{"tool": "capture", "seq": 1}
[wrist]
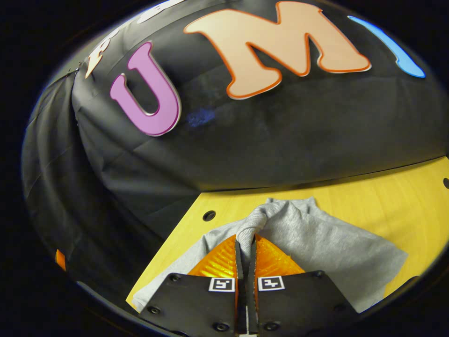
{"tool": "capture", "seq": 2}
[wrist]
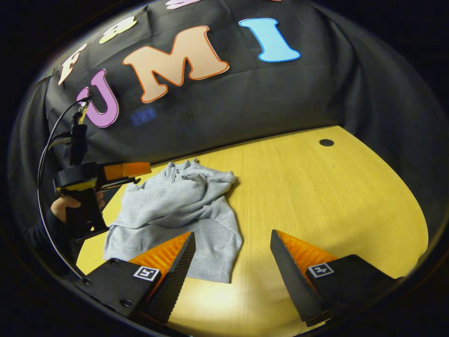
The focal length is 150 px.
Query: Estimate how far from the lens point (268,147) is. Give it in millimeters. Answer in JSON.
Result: {"answer_mm": 510}
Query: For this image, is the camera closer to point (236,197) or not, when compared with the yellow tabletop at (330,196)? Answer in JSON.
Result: {"answer": false}
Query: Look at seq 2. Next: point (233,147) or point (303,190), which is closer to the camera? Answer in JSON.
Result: {"answer": "point (303,190)"}
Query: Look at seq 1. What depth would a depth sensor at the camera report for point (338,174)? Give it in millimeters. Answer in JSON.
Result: {"answer_mm": 324}
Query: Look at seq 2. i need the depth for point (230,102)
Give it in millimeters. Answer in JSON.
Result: {"answer_mm": 491}
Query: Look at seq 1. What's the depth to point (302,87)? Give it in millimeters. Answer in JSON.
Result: {"answer_mm": 241}
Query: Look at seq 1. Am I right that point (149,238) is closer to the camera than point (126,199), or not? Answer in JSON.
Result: {"answer": false}
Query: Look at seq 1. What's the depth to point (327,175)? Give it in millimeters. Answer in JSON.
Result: {"answer_mm": 341}
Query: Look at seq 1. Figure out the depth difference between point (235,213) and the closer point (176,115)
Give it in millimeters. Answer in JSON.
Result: {"answer_mm": 101}
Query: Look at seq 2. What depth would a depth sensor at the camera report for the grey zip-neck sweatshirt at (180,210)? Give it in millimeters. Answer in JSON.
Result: {"answer_mm": 324}
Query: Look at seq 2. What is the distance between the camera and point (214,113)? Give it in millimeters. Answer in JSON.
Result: {"answer_mm": 523}
